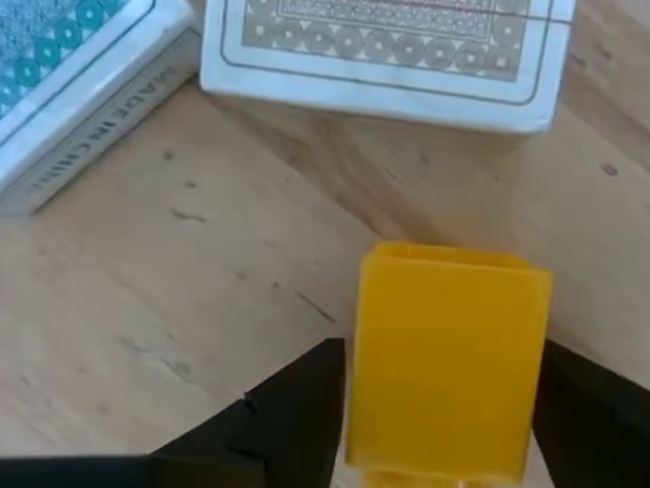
Of the white-backed card pack at (446, 61) and the small yellow block at (452, 302), the one the claw is nearest to is the small yellow block.
